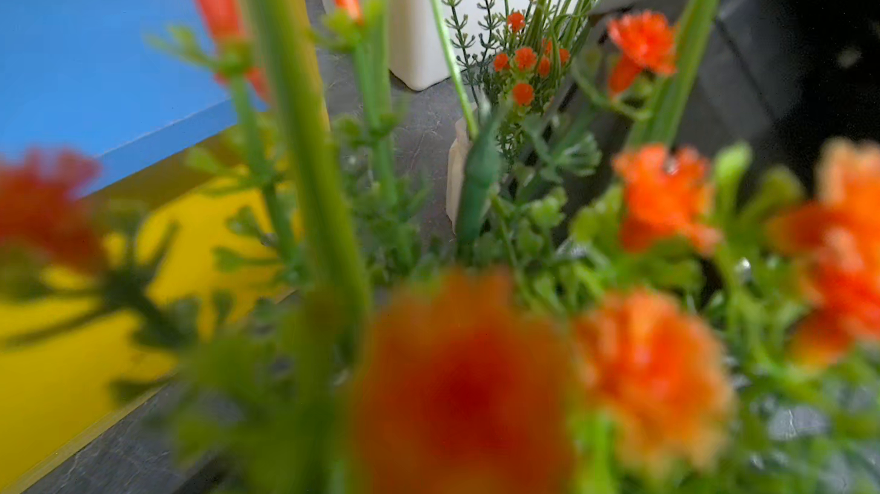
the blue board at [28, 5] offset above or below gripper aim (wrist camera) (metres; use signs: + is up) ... +0.08
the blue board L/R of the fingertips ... left
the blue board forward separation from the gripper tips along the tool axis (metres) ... 0.13
